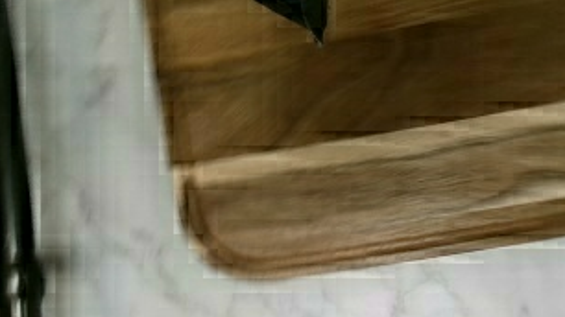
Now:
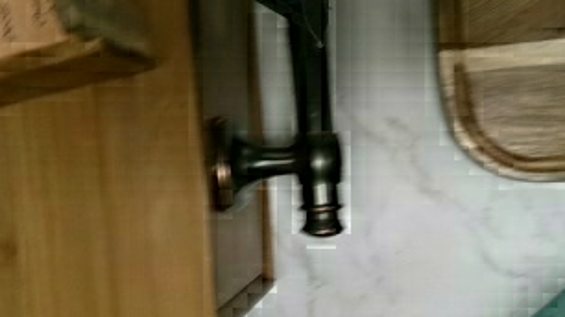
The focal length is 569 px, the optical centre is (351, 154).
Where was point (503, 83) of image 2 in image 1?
[229, 192]
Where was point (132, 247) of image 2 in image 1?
out of view
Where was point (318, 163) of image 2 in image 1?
[14, 286]
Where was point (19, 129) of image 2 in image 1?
out of view
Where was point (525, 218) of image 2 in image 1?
[264, 316]
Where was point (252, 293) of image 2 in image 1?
out of view
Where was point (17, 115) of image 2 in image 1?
out of view
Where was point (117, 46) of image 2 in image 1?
out of view
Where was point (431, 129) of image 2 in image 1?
[174, 238]
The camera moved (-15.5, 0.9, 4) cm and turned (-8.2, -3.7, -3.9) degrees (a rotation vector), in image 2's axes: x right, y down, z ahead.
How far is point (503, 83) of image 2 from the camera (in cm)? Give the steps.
Match in image 1: (229, 192)
Lens distortion: small
Corrected for the turn = (229, 192) rotated by (8.2, 3.7, 3.9) degrees = (267, 103)
Parallax in x = 267 - 503 = -236 px
Pixels from centre = 267 - 351 = -84 px
Depth = (focal length * move right - pixels from centre * move ahead) / parallax = (569 * (-15.5) - (-84) * 4) / (-236) = (-8819.5 - (-336)) / (-236) = -8483.5 / (-236) = 35.9 cm
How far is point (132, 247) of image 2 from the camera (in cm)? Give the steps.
Match in image 1: out of view, so can't triangulate
Depth ~ 26.8 cm
